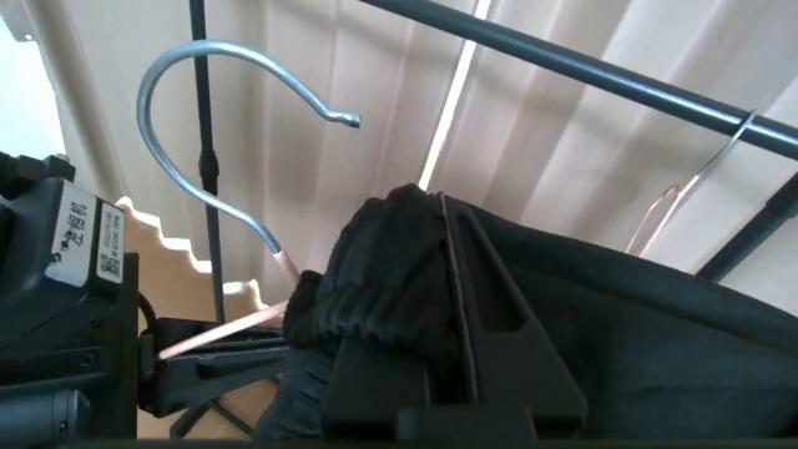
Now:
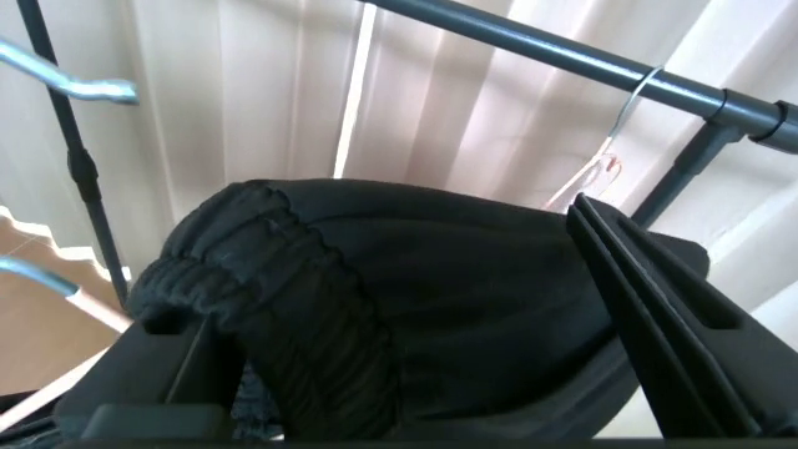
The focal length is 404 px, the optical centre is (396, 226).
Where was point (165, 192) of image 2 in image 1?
[261, 198]
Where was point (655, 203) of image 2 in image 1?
[742, 244]
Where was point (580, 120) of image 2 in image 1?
[667, 161]
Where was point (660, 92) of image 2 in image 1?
[758, 137]
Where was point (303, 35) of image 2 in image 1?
[404, 67]
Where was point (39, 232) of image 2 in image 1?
[150, 222]
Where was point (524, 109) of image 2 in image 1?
[608, 146]
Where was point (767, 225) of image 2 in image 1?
out of view
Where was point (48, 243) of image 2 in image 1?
[156, 232]
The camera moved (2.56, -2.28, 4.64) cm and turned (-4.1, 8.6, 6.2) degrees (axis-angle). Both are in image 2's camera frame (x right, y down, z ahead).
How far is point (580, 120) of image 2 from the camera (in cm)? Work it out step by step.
Match in image 1: (667, 161)
Lens distortion: small
Without the rotation = (667, 161) rotated by (4.1, -8.6, -6.2) degrees = (581, 113)
Disparity in y = 113 - 120 = -7 px, too small to triangulate
Depth ≈ 61.6 cm
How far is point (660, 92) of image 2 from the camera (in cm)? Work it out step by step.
Match in image 1: (758, 137)
Lens distortion: small
Without the rotation = (758, 137) rotated by (4.1, -8.6, -6.2) degrees = (655, 85)
Disparity in y = 85 - 92 = -7 px, too small to triangulate
Depth ≈ 31.3 cm
